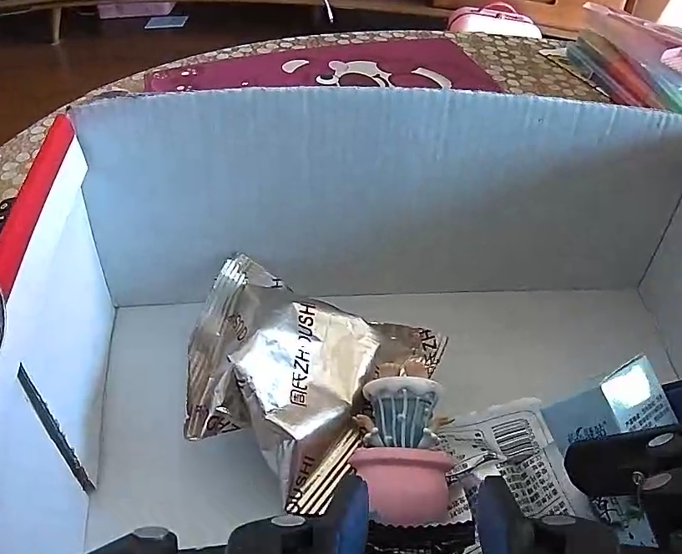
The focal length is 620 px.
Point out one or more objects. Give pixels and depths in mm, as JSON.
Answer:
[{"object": "crinkled silver foil snack bag", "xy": [295, 379], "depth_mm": 223}]

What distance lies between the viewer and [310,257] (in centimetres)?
28.4

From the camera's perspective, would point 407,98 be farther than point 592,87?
No

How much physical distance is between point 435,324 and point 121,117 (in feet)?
0.553

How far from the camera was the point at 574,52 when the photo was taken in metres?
0.542

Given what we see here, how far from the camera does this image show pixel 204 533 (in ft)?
0.705

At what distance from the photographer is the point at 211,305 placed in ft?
0.839

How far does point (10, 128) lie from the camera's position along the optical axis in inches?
54.73

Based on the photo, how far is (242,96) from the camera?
0.230 m

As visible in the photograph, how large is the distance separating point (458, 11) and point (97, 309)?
1432mm

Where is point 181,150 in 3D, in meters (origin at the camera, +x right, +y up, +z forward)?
(-0.064, 0.051, 0.241)

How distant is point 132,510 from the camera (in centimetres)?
21.9

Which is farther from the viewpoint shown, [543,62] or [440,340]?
[543,62]

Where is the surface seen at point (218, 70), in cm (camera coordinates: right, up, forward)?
(-9.4, 15.4, 44.5)

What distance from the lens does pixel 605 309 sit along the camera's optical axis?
30.5cm

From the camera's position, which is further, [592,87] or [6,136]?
[6,136]

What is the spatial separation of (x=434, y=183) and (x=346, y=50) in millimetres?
257

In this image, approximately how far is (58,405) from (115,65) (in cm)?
161.6
